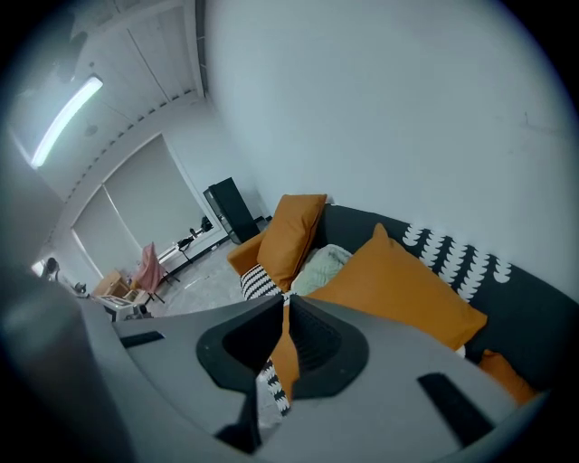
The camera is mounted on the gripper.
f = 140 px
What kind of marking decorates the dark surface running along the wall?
It has rows of stacked white shapes that look a bit like simple trees or leaves.
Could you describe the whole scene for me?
A grey and black gripper fills the bottom of a tilted fisheye view, with orange and patterned cushions on a seat just beyond it. A plain pale wall rises behind the seat. Farther back on the left are large windows with pale coverings, a chair with pink fabric, a tall dark object and a bright ceiling light.
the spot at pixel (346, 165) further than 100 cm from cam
Nope
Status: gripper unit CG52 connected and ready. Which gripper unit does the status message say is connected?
Unit CG52
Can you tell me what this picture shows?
It shows a tilted wide-angle view of a room with a cushioned seat against a pale wall, seen past a grey gripper in the foreground.
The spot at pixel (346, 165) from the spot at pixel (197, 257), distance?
Just about 311.5 cm.
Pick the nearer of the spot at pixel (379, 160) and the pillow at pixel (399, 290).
The pillow at pixel (399, 290) is closer.
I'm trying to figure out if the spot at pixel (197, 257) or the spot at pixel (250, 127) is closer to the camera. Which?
The spot at pixel (250, 127) is the nearer one.
